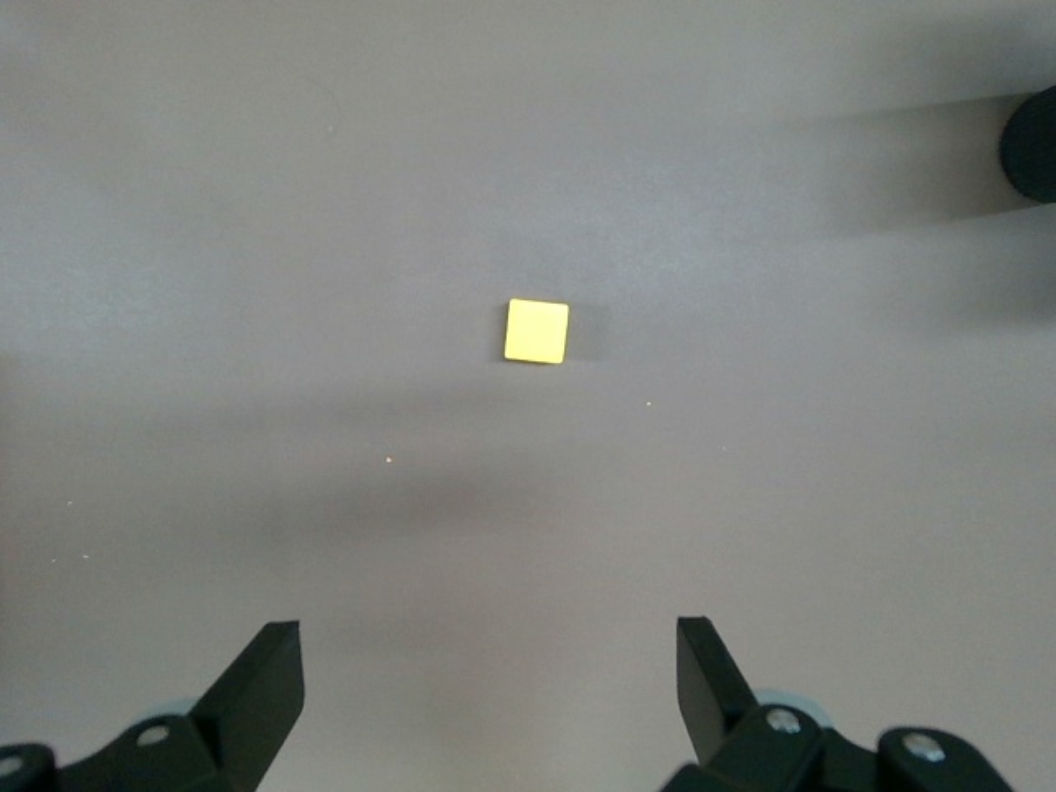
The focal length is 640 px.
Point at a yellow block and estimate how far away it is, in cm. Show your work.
Location: (537, 329)
Edge pixels: (533, 362), (540, 303)
Size in pixels = sqrt((540 - 533)**2 + (362 - 303)**2) = 59 px
Physical size ~ 4.9 cm
Distance = focal length * physical size / size in pixels = 640 * 4.9 / 59 = 53.2 cm
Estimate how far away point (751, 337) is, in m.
0.576
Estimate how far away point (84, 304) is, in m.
0.581
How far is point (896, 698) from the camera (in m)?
0.622
